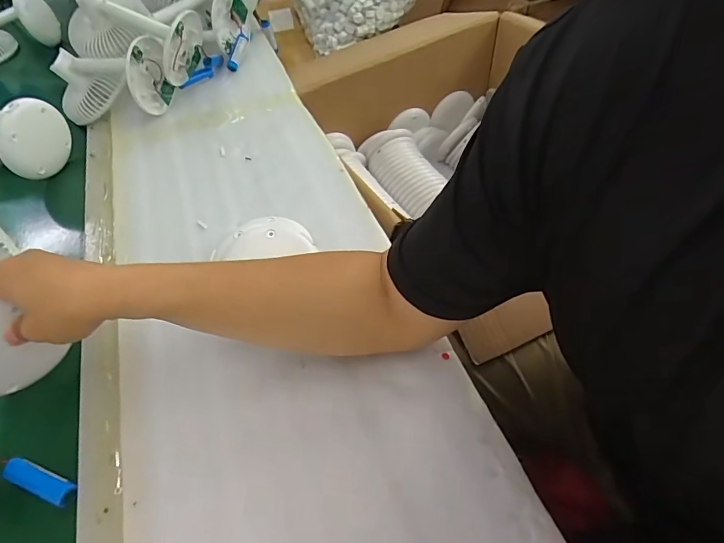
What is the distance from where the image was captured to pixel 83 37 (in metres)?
0.661

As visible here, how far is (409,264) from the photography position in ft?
1.044

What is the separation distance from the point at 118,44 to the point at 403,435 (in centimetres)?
72.9

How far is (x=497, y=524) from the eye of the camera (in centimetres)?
32.1

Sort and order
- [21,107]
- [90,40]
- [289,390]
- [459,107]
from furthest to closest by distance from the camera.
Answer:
[459,107], [90,40], [21,107], [289,390]

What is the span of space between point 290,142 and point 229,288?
1.163 feet

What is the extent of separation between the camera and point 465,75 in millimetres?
883

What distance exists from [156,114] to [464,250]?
1.985ft

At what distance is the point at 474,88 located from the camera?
919 millimetres

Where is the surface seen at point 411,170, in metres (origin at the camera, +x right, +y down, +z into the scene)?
(0.091, -0.190, 0.820)

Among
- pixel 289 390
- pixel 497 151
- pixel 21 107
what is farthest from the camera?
pixel 21 107

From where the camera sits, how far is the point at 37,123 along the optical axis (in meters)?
0.576

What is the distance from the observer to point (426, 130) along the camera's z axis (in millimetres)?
929

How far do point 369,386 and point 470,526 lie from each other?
12.7 centimetres

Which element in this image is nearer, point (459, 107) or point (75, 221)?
point (75, 221)

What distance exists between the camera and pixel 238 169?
0.588m

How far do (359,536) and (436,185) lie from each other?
0.602m

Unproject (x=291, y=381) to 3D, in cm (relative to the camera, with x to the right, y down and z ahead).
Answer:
(-6.4, 9.9, 39.1)

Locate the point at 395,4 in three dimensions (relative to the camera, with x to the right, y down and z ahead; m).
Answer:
(0.067, -0.550, 0.892)

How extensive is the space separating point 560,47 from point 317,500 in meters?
0.328

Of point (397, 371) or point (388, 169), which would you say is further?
point (388, 169)

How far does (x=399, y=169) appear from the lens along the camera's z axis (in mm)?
825
